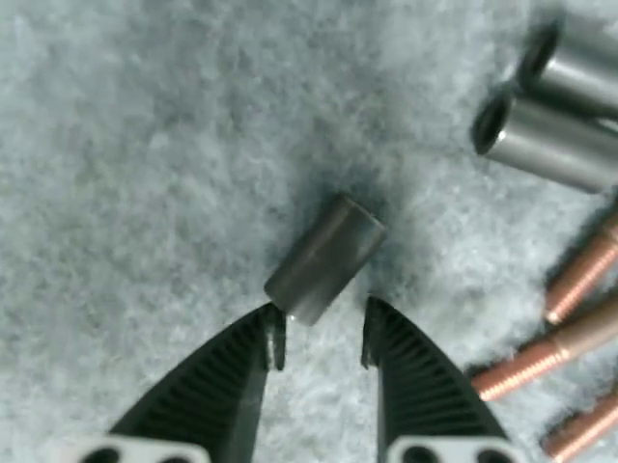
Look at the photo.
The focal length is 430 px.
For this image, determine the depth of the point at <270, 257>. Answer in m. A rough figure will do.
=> 0.12
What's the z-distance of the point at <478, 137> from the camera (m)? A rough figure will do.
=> 0.12
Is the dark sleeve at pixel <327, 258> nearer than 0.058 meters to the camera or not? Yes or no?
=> No
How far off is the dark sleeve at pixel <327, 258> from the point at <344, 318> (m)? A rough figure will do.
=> 0.02
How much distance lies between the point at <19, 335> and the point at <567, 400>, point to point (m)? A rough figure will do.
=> 0.16
